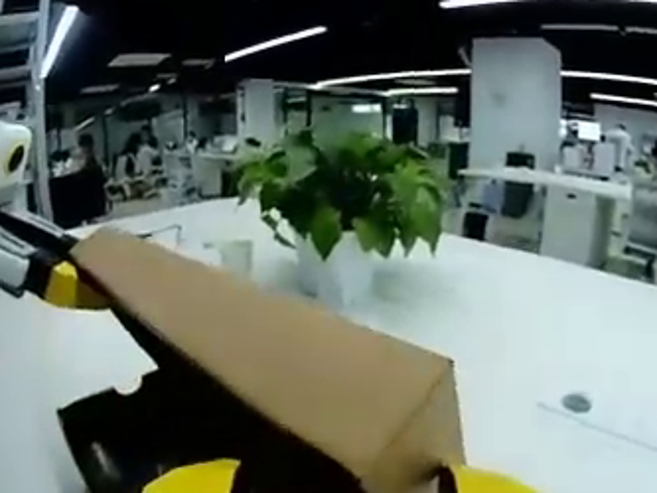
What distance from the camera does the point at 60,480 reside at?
0.297m

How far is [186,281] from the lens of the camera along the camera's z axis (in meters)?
0.185

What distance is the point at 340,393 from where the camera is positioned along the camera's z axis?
0.361ft

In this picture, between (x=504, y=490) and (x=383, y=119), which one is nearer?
(x=504, y=490)

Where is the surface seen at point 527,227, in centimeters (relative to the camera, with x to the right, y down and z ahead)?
(219.3, -22.6, 424.6)

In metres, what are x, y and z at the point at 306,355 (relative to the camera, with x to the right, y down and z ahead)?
(-0.007, 0.034, 0.127)

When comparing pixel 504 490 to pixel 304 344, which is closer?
pixel 504 490

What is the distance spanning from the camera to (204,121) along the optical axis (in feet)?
20.164

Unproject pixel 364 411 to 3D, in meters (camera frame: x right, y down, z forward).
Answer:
(0.009, 0.043, 0.103)

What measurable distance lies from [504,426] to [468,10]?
5264 millimetres

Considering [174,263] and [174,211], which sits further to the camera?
[174,211]

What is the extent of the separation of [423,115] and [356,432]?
20.214ft

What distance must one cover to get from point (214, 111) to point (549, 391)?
6512mm

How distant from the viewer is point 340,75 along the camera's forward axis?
19.291ft

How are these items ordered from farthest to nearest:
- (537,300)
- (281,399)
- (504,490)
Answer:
(537,300) → (281,399) → (504,490)

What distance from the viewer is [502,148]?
520.5cm

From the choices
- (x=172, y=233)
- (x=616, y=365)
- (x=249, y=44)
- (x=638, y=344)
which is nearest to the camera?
(x=616, y=365)

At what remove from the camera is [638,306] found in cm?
65.6

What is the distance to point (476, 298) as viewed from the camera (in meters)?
0.729

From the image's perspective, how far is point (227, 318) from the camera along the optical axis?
15.2 centimetres

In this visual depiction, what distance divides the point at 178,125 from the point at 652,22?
6.712 meters

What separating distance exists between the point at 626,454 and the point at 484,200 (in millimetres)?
4538

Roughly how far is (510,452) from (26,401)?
0.574 meters
